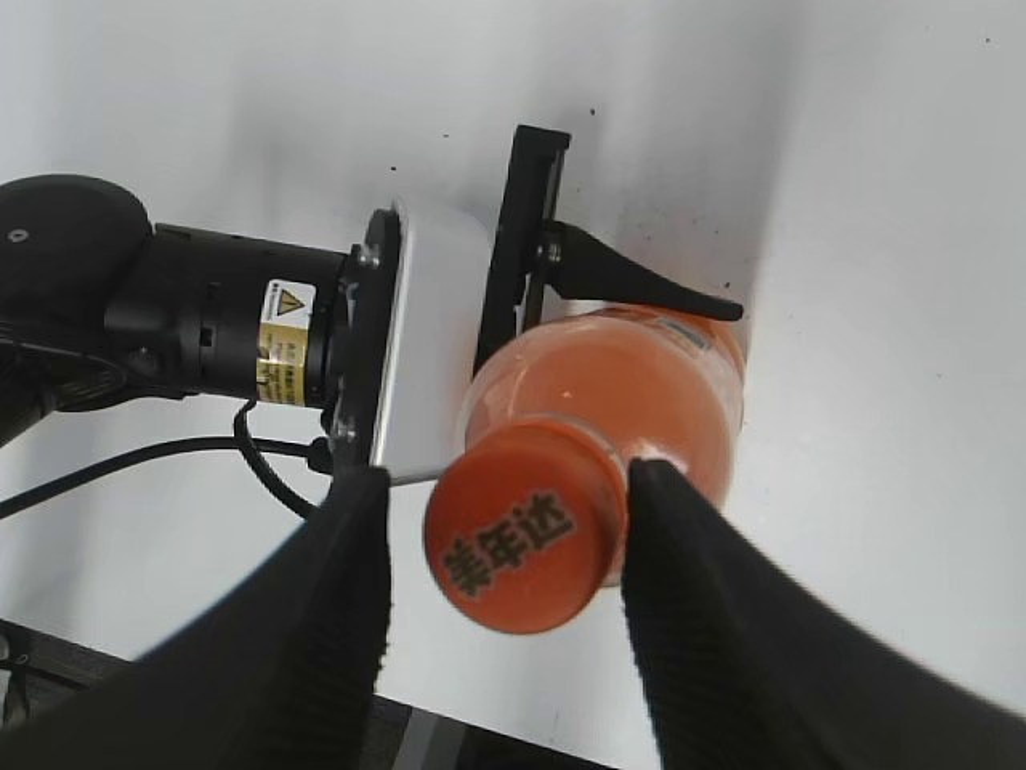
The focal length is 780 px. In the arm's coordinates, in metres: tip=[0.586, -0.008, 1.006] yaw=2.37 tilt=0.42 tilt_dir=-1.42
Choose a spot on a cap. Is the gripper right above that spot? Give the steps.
Cap: pixel (505, 554)
Where the gripper would land: (509, 521)
Offset right in the picture ≈ 0.002 m
Offset up in the picture ≈ -0.001 m
Picture right, in the arm's axes = (cos(yaw), sin(yaw)) = (cos(2.37), sin(2.37)) = (-0.717, 0.697)
Picture up, in the arm's axes = (-sin(yaw), cos(yaw)) = (-0.697, -0.717)
Move = offset right × picture right + offset up × picture up = 0.002 × (-0.717, 0.697) + (-0.001) × (-0.697, -0.717) = (-0.001, 0.002) m
New position = tip + move = (0.586, -0.008) + (-0.001, 0.002) = (0.585, -0.006) m
Length of the move = √((-0.001)² + 0.002²) = 0.002 m
Lined up (within 0.02 m)? 0.002 < 0.02, so yes
